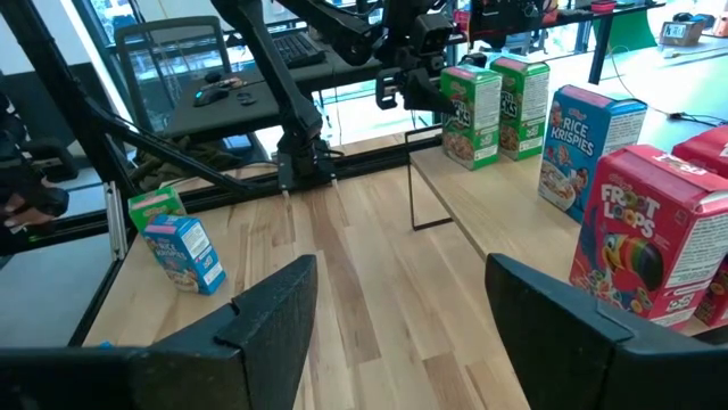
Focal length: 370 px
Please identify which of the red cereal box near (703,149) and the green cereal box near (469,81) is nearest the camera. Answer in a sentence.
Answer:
Of the green cereal box near (469,81) and the red cereal box near (703,149), the one nearer the lens is the red cereal box.
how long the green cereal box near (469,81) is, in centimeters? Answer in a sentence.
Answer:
Measured end to end, the green cereal box near (469,81) is approximately 13.0 centimeters.
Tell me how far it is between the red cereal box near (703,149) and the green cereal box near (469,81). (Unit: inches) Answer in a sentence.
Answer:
The red cereal box near (703,149) and the green cereal box near (469,81) are 9.8 inches apart.
